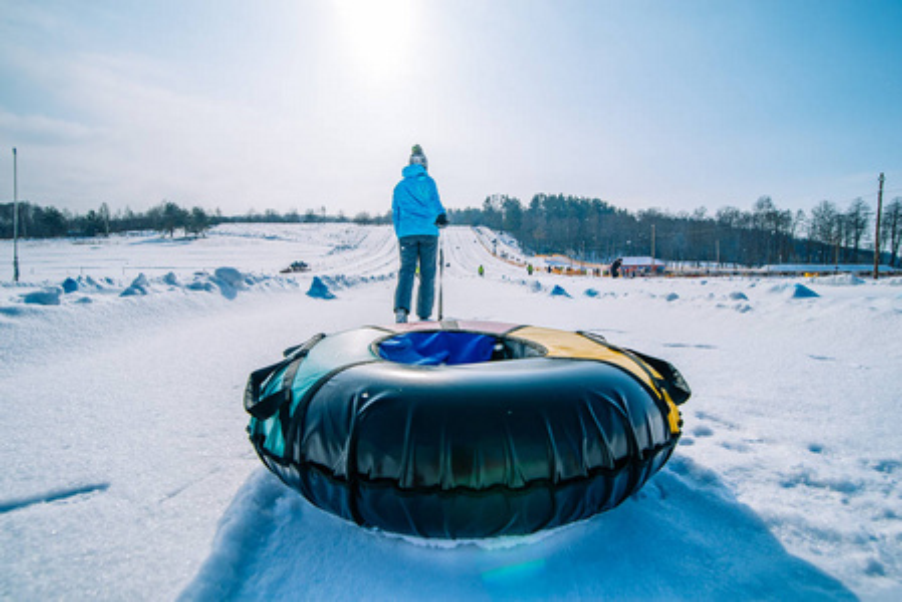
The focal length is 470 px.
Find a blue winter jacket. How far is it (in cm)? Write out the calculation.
Position in the image: (416, 203)
Endpoints: (414, 235), (416, 165)
Span in the image = √((416 − 414)² + (235 − 165)²) = 70 px
Actual span ≈ 69.2 cm
Distance from the camera = focal length × actual span ÷ span in the image = 470 × 69.2 ÷ 70 = 464.6 cm
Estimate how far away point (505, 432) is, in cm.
176.7
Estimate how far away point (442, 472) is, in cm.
174.3
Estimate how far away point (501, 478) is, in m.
1.75
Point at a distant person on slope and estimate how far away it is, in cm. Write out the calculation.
Position in the image: (416, 235)
Endpoints: (406, 320), (418, 145)
Span in the image = √((418 − 406)² + (320 − 145)²) = 175 px
Actual span ≈ 173.9 cm
Distance from the camera = focal length × actual span ÷ span in the image = 470 × 173.9 ÷ 175 = 467.0 cm
